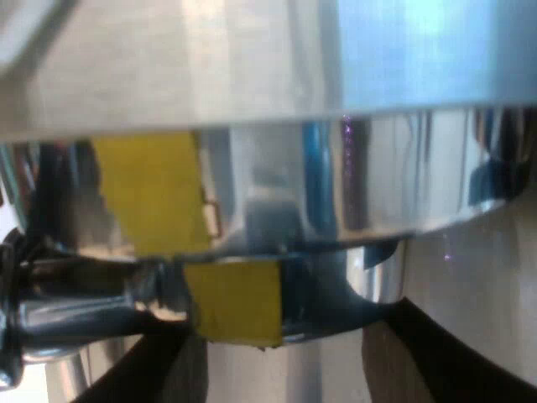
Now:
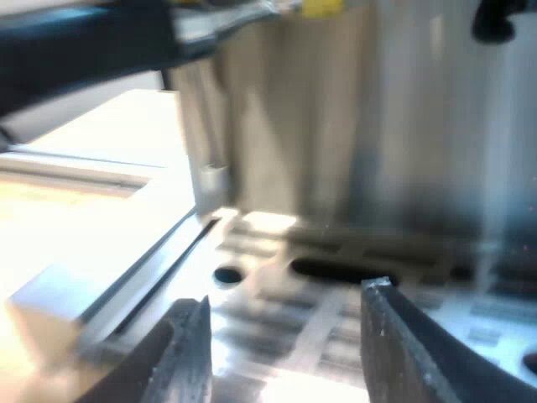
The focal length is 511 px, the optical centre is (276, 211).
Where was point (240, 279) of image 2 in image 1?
out of view
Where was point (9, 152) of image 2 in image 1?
out of view
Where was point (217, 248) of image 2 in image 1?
out of view
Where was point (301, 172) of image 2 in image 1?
out of view
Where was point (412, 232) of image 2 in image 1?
out of view
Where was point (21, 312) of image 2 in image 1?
out of view
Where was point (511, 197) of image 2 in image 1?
out of view
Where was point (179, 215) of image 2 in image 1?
out of view
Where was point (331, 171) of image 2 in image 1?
out of view
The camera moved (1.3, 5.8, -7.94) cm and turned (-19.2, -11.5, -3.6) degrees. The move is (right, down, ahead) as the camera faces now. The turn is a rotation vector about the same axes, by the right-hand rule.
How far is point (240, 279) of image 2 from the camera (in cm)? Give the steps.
Same point in image 1: out of view, so can't triangulate
Depth by eye ≈ 26.3 cm
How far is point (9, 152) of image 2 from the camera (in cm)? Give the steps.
Same point in image 1: out of view, so can't triangulate
Depth by eye ≈ 53.0 cm
